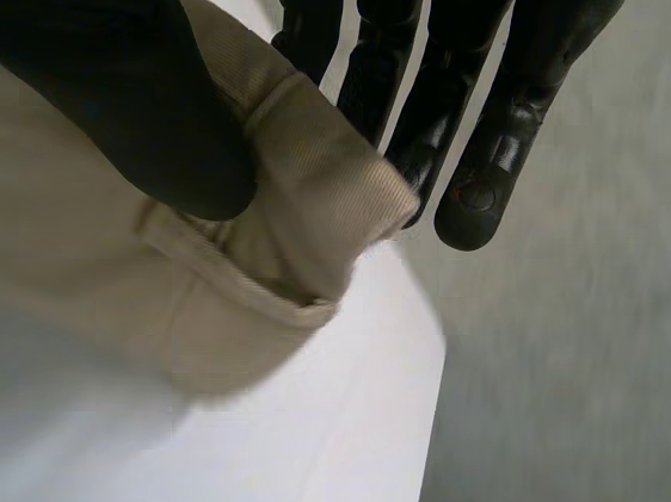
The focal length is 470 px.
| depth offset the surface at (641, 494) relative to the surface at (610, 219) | 11.0 cm. |
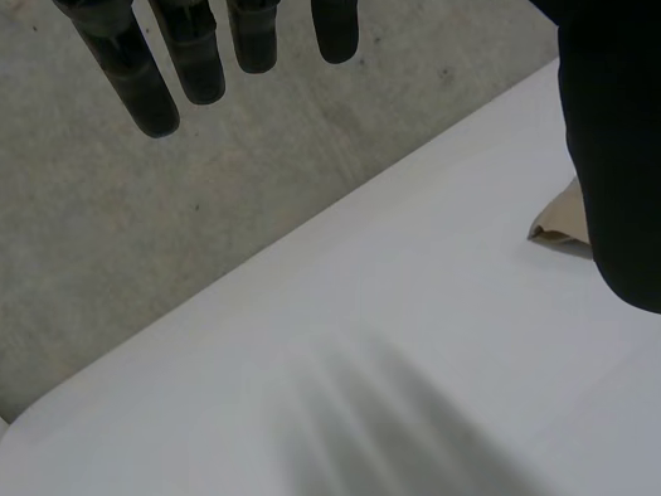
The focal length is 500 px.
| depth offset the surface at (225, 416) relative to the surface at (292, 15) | -27.8 cm. |
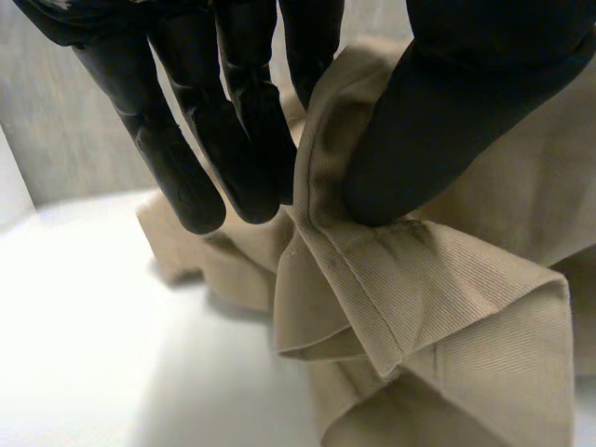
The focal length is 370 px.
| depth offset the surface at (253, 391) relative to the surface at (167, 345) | -4.6 cm. |
